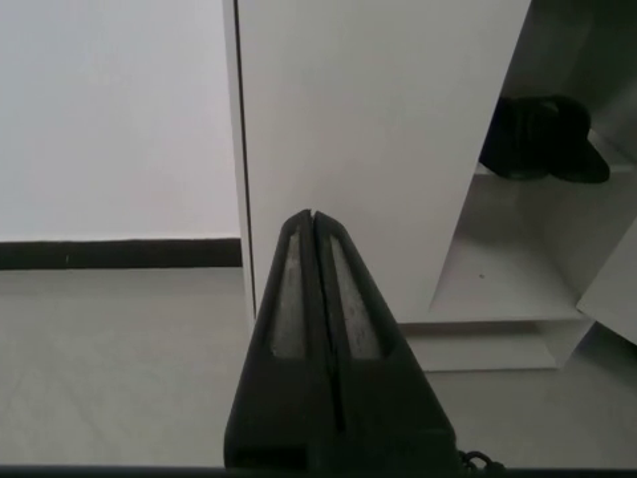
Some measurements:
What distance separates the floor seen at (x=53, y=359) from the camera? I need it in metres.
Looks like 0.753 metres.

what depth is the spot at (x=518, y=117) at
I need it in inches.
25.8 inches from the camera.

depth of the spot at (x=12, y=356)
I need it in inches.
Roughly 29.6 inches from the viewpoint.

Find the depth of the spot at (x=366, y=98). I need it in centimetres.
It's about 44.1 centimetres away.

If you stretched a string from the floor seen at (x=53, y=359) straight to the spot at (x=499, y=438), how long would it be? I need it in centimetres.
Looks like 77.9 centimetres.

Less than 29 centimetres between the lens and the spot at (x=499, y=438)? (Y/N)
N

